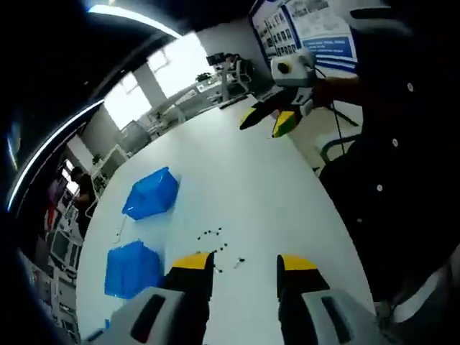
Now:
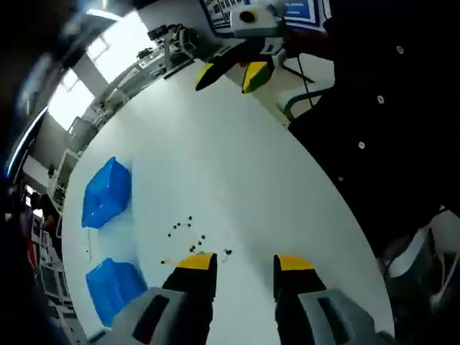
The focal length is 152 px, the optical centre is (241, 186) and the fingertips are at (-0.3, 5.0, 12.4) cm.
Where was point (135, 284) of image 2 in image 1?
[153, 271]
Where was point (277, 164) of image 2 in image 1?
[297, 196]
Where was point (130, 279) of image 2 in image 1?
[151, 265]
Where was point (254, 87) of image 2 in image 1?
[282, 133]
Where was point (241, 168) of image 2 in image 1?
[269, 196]
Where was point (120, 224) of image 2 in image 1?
[158, 221]
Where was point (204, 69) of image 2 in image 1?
[248, 112]
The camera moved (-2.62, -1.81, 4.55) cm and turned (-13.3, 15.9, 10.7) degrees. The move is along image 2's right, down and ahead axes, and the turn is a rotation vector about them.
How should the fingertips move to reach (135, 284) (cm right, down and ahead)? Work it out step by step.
Match in image 1: (153, 271)
Lens distortion: too large to triangulate
Estimated depth: about 16.4 cm
Right of the camera: about -17.4 cm
Down from the camera: about 16.1 cm
Offset = (right, down, depth) - fingertips = (-17.4, 16.1, 16.4) - (-0.3, 5.0, 12.4) = (-17.1, 11.1, 4.0) cm
Between the fingers? no
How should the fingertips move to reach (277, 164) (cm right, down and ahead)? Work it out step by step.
Match in image 1: (297, 196)
Lens distortion: too large to triangulate
Estimated depth: about 20.6 cm
Right of the camera: about 5.0 cm
Down from the camera: about -3.1 cm
Offset = (right, down, depth) - fingertips = (5.0, -3.1, 20.6) - (-0.3, 5.0, 12.4) = (5.3, -8.1, 8.2) cm
Between the fingers? no
